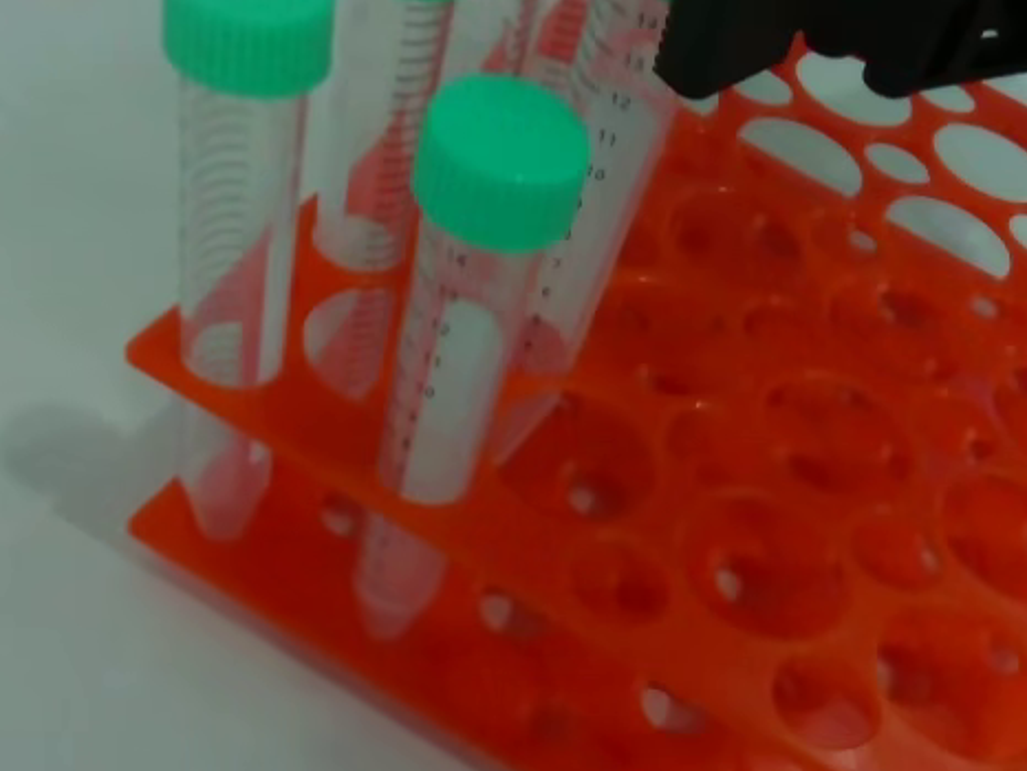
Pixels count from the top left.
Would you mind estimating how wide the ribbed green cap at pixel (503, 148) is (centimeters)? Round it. The real-world width of the ribbed green cap at pixel (503, 148) is close to 2 cm.
